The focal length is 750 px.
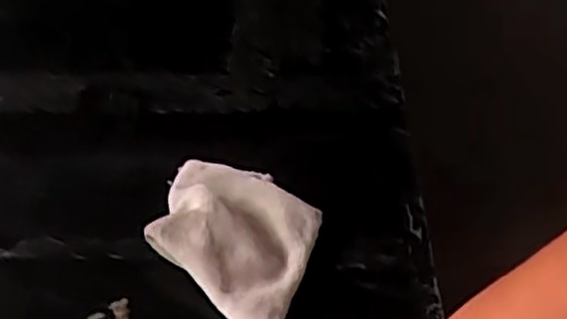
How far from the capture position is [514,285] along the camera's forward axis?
1.318ft

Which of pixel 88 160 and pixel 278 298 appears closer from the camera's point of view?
pixel 278 298

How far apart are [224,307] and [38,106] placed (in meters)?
0.378

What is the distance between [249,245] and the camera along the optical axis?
62.1cm

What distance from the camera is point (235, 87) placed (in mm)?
853

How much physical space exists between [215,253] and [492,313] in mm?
277

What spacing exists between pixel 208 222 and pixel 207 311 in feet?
0.250

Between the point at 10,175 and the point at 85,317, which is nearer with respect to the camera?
the point at 85,317

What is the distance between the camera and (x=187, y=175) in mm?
695

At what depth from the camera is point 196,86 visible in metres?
0.859

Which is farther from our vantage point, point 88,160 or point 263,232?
point 88,160

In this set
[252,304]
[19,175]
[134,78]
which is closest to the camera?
[252,304]

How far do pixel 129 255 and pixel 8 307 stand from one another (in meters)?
0.103

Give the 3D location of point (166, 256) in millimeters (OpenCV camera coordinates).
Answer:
(-98, 81, 625)

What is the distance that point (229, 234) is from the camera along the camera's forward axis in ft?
2.050

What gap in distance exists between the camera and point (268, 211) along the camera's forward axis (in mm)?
663

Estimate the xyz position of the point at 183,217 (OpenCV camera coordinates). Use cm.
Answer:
(-8.4, 4.9, 63.1)

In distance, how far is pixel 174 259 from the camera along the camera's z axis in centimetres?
62.0

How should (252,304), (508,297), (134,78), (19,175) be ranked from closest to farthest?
1. (508,297)
2. (252,304)
3. (19,175)
4. (134,78)

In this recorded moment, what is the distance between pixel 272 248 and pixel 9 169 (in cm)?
28.8

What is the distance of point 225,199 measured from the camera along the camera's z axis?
66.0 cm

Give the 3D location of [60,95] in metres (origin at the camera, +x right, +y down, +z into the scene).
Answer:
(-0.250, -0.071, 0.848)

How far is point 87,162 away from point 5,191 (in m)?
0.080
